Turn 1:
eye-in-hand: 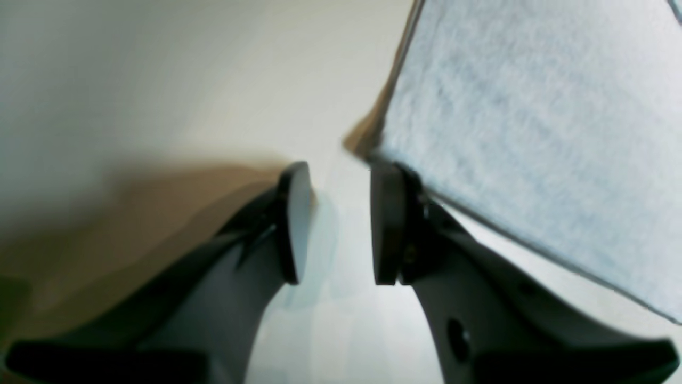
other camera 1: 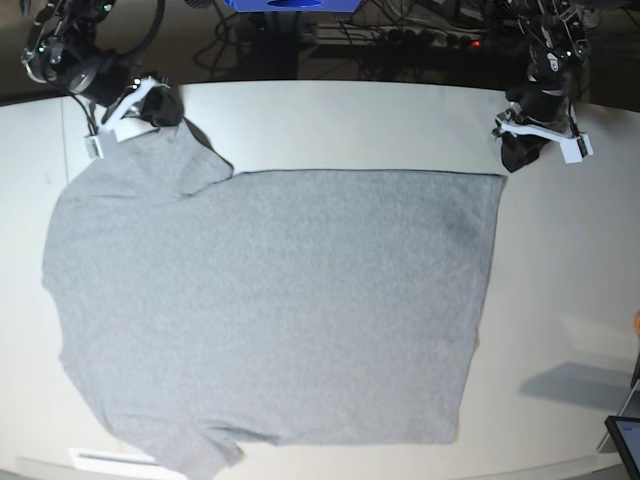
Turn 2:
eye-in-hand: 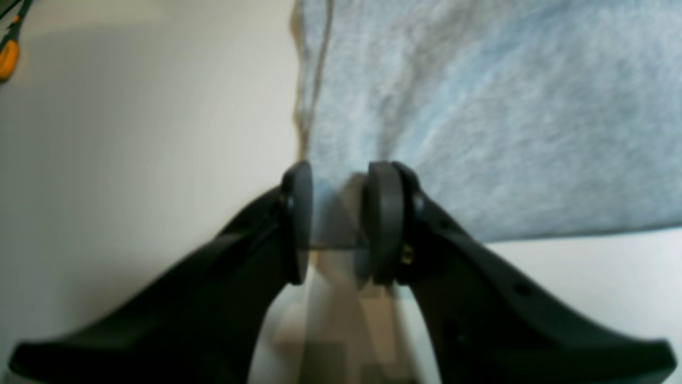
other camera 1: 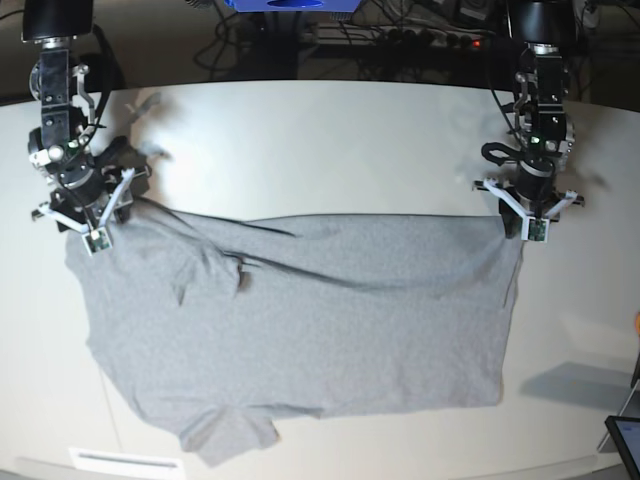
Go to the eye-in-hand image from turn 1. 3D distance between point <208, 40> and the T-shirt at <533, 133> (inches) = 8
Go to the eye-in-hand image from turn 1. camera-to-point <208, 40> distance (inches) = 5
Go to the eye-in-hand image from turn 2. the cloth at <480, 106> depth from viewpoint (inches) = 5
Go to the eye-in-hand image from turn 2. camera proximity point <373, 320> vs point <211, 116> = point <373, 320>
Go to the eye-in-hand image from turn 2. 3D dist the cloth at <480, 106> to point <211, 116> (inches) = 5
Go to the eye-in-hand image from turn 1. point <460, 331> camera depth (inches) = 3
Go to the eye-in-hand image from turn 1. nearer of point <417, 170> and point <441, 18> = point <417, 170>
